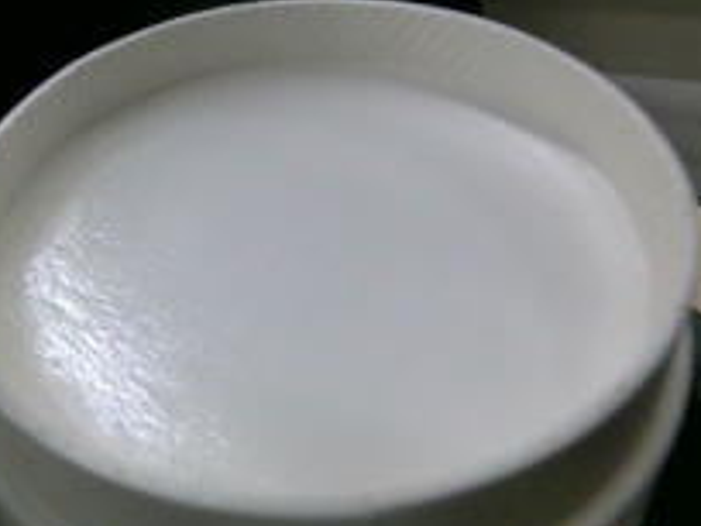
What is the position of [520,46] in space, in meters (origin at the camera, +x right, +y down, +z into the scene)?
(0.018, -0.024, 0.086)

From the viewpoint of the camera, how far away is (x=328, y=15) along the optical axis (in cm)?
9.2

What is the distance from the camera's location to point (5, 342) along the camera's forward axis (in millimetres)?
65

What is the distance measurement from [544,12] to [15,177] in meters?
1.888

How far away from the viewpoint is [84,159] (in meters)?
0.082

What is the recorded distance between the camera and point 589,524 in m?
0.060

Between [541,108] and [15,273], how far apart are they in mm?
58

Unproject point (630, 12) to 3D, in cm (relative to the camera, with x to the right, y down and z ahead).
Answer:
(59.2, -54.0, 170.9)

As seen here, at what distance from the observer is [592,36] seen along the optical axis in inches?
70.26

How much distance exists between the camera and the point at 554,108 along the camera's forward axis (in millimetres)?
84

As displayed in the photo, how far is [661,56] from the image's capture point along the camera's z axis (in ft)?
5.660

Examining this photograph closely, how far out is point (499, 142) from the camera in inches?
3.30

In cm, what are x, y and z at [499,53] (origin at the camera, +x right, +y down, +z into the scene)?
(1.6, -2.3, 8.7)

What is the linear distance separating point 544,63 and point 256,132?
32 millimetres

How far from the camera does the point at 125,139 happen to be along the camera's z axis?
84mm

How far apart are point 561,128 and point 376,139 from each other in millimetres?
19
